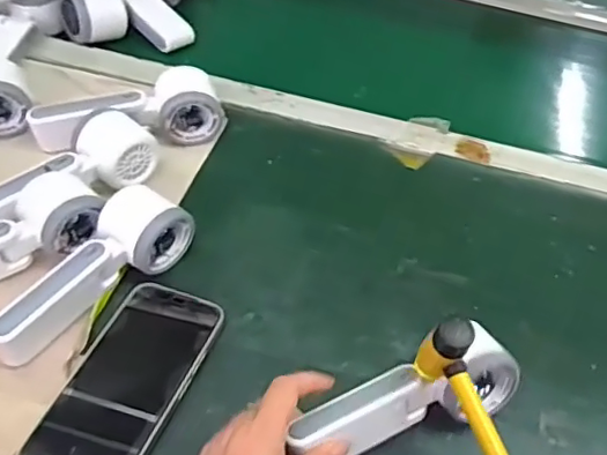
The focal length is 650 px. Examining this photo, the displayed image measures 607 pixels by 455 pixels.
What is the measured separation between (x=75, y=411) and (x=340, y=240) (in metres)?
0.26

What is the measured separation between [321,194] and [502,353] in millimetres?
253

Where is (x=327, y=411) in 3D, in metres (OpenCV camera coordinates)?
(0.016, 0.122, 0.425)

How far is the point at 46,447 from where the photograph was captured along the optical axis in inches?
17.20

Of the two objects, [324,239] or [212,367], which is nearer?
[212,367]

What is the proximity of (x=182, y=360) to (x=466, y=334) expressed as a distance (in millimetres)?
212

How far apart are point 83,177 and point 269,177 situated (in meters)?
0.16

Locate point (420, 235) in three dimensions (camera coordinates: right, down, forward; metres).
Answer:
(0.109, 0.007, 0.593)

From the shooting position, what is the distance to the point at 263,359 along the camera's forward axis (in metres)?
0.50

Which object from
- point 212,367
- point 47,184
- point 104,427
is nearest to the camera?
point 104,427

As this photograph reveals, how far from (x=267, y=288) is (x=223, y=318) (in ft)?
0.16

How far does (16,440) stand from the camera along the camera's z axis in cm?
44.8

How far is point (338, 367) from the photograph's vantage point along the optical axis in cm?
49.5

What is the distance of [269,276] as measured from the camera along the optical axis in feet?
1.81

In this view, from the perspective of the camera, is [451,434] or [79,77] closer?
[451,434]

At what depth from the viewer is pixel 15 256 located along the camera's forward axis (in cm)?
52.7

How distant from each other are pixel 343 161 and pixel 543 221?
0.20 m

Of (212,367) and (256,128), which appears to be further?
(256,128)

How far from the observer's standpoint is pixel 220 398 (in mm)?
475

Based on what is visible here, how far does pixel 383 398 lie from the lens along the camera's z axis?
0.43 metres

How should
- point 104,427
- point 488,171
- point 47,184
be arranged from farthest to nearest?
point 488,171 → point 47,184 → point 104,427

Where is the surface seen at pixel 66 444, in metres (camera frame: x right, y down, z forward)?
(-0.154, 0.143, 0.438)

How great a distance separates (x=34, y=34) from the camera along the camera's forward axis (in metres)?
0.74
